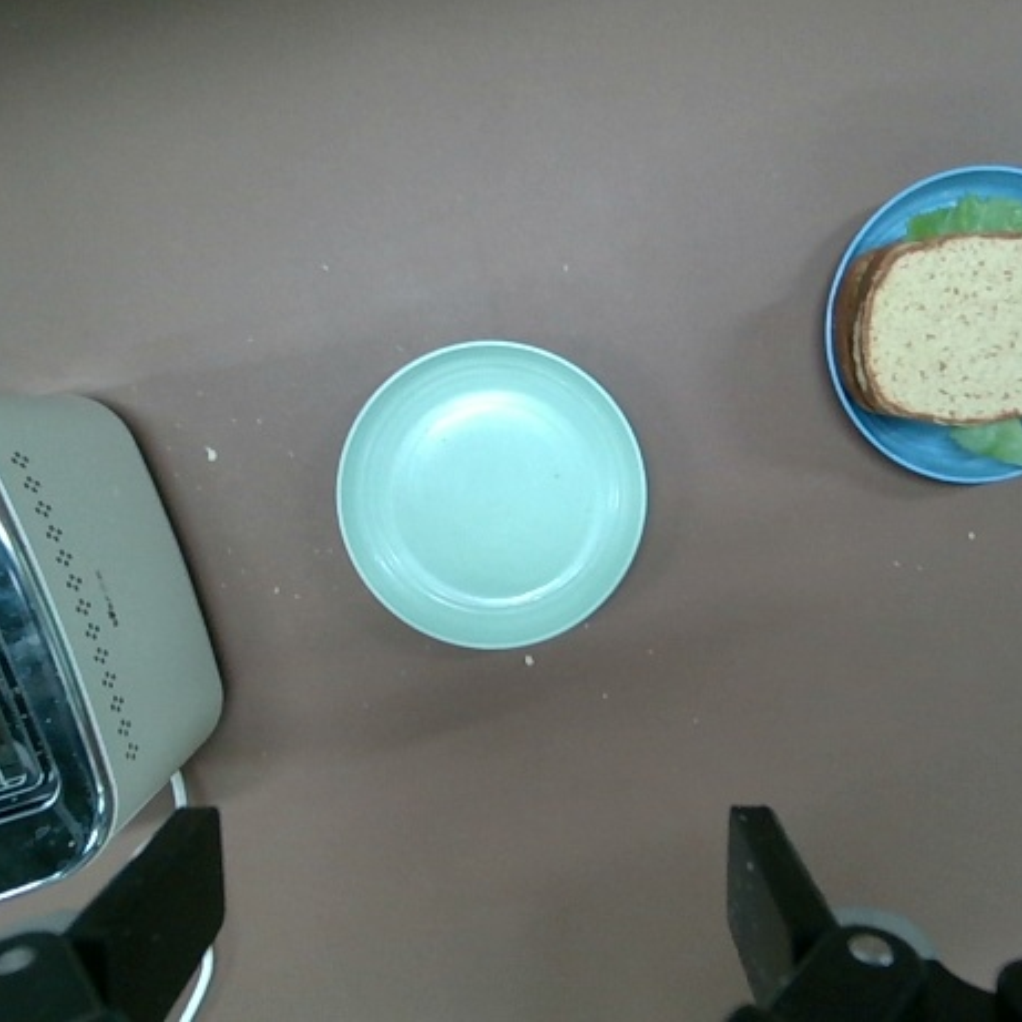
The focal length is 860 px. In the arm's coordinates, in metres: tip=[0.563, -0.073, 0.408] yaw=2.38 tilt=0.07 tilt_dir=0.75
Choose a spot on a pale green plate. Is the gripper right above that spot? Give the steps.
Pale green plate: at (493, 488)
Going straight down, the gripper lands at: (519, 497)
Offset right in the image ≈ -0.018 m
Offset up in the image ≈ 0.005 m
Image right, in the arm's axes = (cos(yaw), sin(yaw)) = (cos(2.38), sin(2.38)) = (-0.724, 0.690)
Image up, in the arm's axes = (-sin(yaw), cos(yaw)) = (-0.690, -0.724)
Move = offset right * image right + offset up * image up = -0.018 * (-0.724, 0.690) + 0.005 * (-0.690, -0.724) = (0.010, -0.016) m
Goal = tip + move = (0.563, -0.073) + (0.010, -0.016) = (0.573, -0.089) m
Length of the move = sqrt(0.010^2 + (-0.016)^2) = 0.019 m
Lined up (within 0.02 m)? 0.019 < 0.02, so yes
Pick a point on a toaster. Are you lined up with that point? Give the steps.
Toaster: at (21, 679)
Going straight down, the gripper lands at: (519, 497)
Offset right in the image ≈ -0.233 m
Offset up in the image ≈ -0.055 m
Image right, in the arm's axes = (cos(yaw), sin(yaw)) = (cos(2.38), sin(2.38)) = (-0.724, 0.690)
Image up, in the arm's axes = (-sin(yaw), cos(yaw)) = (-0.690, -0.724)
Move = offset right * image right + offset up * image up = -0.233 * (-0.724, 0.690) + (-0.055) * (-0.690, -0.724) = (0.207, -0.121) m
Goal = tip + move = (0.563, -0.073) + (0.207, -0.121) = (0.770, -0.194) m
Length of the move = sqrt(0.207^2 + (-0.121)^2) = 0.240 m
Lined up (within 0.02 m)? 0.240 >= 0.02, so no
